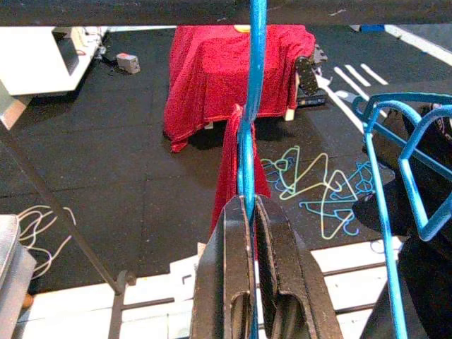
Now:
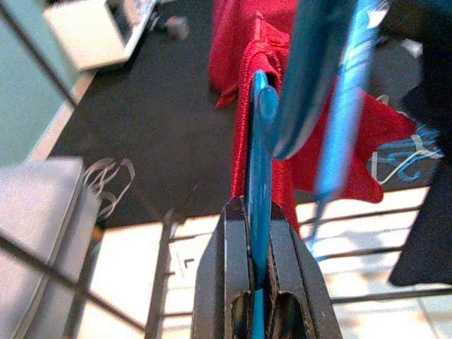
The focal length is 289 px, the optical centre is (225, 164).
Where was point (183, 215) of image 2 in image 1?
[134, 275]
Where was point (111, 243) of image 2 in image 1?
[44, 311]
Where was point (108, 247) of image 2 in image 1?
[40, 317]
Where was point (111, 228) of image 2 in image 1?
[45, 291]
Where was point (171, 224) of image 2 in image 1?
[124, 289]
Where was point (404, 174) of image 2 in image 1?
[346, 231]
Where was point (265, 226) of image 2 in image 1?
on the gripper
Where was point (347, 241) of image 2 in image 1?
hidden
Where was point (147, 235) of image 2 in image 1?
[91, 299]
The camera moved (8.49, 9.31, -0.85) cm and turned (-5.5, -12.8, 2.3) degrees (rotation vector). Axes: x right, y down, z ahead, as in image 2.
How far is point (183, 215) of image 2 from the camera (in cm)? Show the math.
Same point in image 1: (134, 275)
Lens distortion: small
With the camera's turn undone = (134, 275) rotated by (5.5, 12.8, -2.3) degrees = (207, 242)
Disparity in y = 242 - 215 = 27 px
Pixels from centre = 242 - 164 = 78 px
Depth = (focal length * move down - pixels from centre * move ahead) / disparity = (289 * 9.31 - 78 * (-0.85)) / 27 = (2690.59 - (-66.3)) / 27 = 2756.89 / 27 = 102.1 cm
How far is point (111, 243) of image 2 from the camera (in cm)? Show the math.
Same point in image 1: (44, 311)
Lens distortion: small
With the camera's turn undone = (44, 311) rotated by (5.5, 12.8, -2.3) degrees = (134, 270)
Disparity in y = 270 - 243 = 27 px
Pixels from centre = 270 - 164 = 106 px
Depth = (focal length * move down - pixels from centre * move ahead) / disparity = (289 * 9.31 - 106 * (-0.85)) / 27 = (2690.59 - (-90.1)) / 27 = 2780.69 / 27 = 103.0 cm
